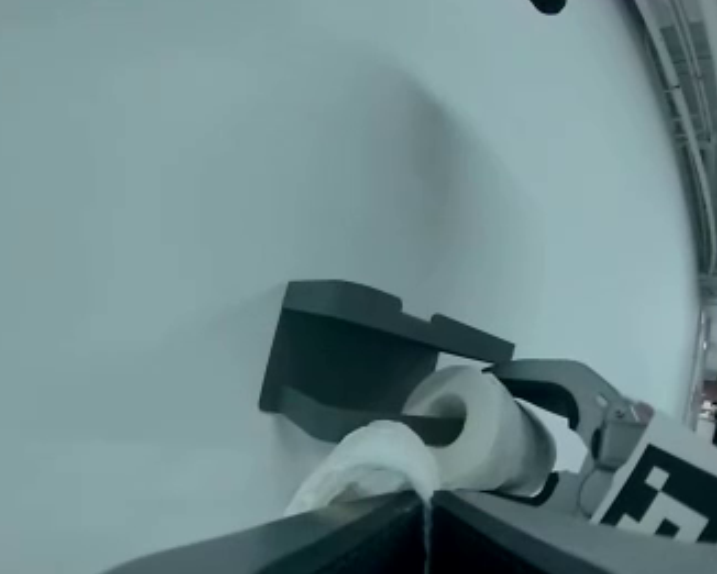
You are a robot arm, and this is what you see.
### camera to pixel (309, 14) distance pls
I'd estimate 249 mm.

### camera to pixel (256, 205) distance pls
I'd estimate 234 mm.

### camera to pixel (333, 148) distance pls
I'd estimate 265 mm.

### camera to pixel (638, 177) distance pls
I'd estimate 816 mm.

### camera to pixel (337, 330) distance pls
I'd estimate 263 mm.

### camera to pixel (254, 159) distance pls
I'd estimate 232 mm.

